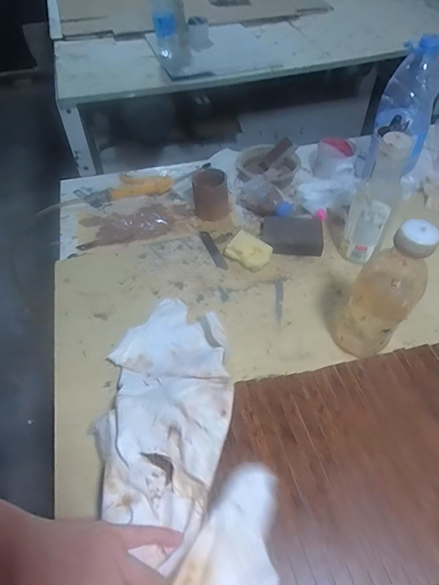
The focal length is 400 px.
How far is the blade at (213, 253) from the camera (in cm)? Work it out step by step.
Edges: (202, 231), (224, 269)
Actual size ≈ 7.6 cm
Apparent size = √((224 - 202)² + (269 - 231)²) = 44 px
Depth = focal length · actual size / apparent size = 400 · 7.6 / 44 = 69.1 cm
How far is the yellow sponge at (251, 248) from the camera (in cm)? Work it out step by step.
Edges: (230, 240), (268, 262)
Actual size ≈ 7.3 cm
Apparent size = √((268 - 230)² + (262 - 240)²) = 44 px
Depth = focal length · actual size / apparent size = 400 · 7.3 / 44 = 66.4 cm
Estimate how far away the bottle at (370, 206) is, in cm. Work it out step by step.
Edges: (406, 132), (348, 260)
Actual size ≈ 20.8 cm
Apparent size = √((406 - 348)² + (260 - 132)²) = 141 px
Depth = focal length · actual size / apparent size = 400 · 20.8 / 141 = 59.0 cm
